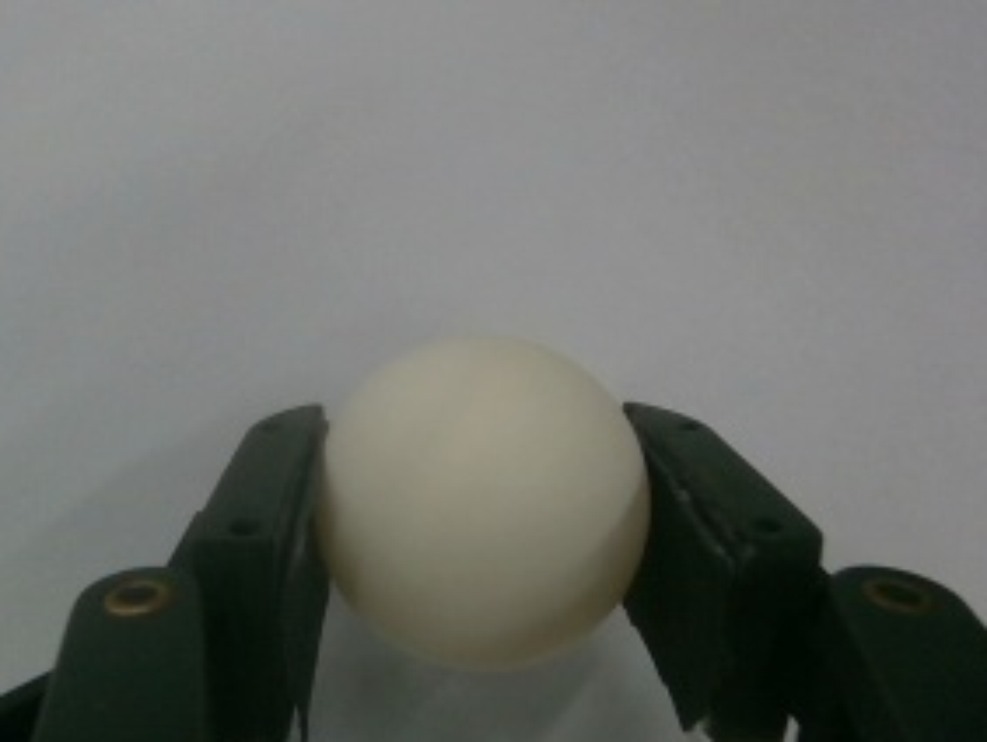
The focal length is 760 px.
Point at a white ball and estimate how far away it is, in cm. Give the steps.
Location: (484, 509)
Edge pixels: (320, 504), (645, 504)
Apparent size = 645 - 320 = 325 px
Physical size: about 3.5 cm
Depth = focal length * physical size / apparent size = 760 * 3.5 / 325 = 8.2 cm
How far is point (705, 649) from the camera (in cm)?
7.2
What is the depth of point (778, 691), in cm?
7.1
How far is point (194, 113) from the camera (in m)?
0.163
